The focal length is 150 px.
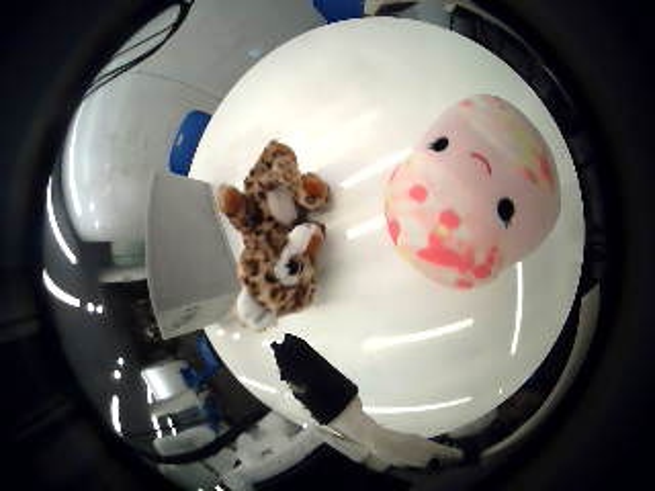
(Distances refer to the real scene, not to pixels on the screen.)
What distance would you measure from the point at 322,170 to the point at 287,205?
0.221 ft

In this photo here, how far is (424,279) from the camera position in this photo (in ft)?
0.430

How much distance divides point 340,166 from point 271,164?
0.276 ft

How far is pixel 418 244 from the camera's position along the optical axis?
0.245ft

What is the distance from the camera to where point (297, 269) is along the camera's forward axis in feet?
0.434

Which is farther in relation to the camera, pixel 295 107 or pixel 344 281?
pixel 295 107

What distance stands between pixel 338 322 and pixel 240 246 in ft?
0.716

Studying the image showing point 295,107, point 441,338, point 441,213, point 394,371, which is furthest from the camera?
point 295,107

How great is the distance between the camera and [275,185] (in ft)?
0.473

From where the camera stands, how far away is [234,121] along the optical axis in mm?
311

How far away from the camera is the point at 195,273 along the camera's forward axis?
20.3 centimetres

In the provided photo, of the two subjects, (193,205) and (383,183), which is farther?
(193,205)

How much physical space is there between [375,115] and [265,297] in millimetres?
226

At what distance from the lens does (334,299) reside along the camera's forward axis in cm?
17.8

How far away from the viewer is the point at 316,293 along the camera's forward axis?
190mm

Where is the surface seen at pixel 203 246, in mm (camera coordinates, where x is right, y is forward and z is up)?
(-225, 243, -8)

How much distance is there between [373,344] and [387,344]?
17mm

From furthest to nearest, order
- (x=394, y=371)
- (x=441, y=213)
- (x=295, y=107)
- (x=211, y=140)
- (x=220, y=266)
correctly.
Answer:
(x=211, y=140), (x=220, y=266), (x=295, y=107), (x=394, y=371), (x=441, y=213)

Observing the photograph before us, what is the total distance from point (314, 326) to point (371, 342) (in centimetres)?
7.8

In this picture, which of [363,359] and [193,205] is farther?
[193,205]

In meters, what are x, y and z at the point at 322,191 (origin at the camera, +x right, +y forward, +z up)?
(-0.002, 0.157, 0.053)

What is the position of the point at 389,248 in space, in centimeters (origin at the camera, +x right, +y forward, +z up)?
(6.5, 14.8, -0.6)

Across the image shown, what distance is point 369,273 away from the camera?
0.158 m
